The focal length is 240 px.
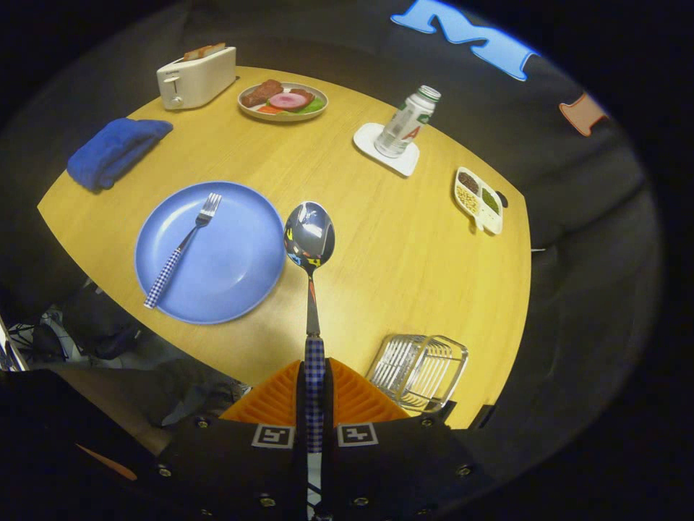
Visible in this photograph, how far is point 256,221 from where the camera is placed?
0.30 metres

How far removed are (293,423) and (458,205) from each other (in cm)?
50.6

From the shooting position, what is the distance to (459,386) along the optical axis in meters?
0.32

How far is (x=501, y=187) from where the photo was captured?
56.2 centimetres

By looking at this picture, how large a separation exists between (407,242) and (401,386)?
0.25m

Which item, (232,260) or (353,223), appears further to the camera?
(353,223)

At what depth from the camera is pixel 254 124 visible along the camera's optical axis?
36.6 centimetres

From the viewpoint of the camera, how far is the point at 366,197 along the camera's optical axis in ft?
1.24

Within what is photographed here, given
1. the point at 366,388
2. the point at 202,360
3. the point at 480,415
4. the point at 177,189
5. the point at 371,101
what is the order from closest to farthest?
the point at 366,388, the point at 202,360, the point at 177,189, the point at 480,415, the point at 371,101

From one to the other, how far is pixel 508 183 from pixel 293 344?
2.579 feet

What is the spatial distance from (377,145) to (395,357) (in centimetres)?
42.7

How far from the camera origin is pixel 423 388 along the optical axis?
30.2 centimetres

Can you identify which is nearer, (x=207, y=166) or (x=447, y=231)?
(x=207, y=166)

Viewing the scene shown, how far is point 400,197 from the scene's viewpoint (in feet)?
1.32

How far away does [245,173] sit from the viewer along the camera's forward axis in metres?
0.33

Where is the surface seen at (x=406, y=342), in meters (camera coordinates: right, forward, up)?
(0.081, 0.288, -0.122)

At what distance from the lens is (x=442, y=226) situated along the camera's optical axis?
415 millimetres

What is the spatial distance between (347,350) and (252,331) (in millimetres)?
125

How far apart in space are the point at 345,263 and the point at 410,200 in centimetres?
19.4

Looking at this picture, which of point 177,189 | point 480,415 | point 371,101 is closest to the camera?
point 177,189

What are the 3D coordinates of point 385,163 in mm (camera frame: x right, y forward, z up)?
(78, 415, 210)

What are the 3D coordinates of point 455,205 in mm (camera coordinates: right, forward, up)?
(229, 450, 131)

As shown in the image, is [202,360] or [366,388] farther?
[202,360]
